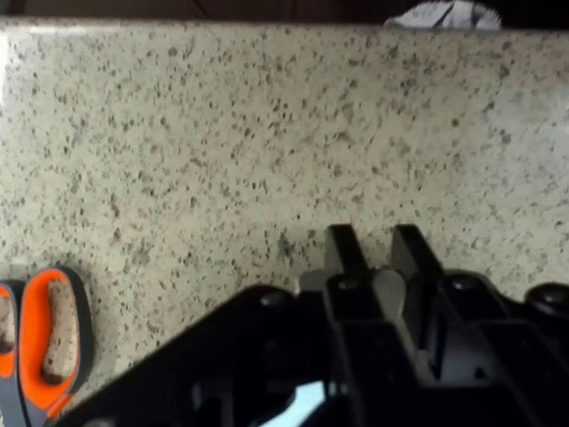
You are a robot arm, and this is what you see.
> Does the surface at <26, 83> appear deeper in the image than the surface at <520, 133>? Answer yes or no.
Yes.
> Tell me the distance between the camera and the surface at <246, 135>. Use metres.
0.299 metres.
> The surface at <427, 144>: less than 0.2 metres from camera? Answer yes or no.
No.
> How far does the surface at <0, 133> lie from the point of view of this shot in metres?
0.325 metres.
> Kindly provide the distance between the surface at <26, 83> and the surface at <427, 144>. Use metres.
0.234 metres.
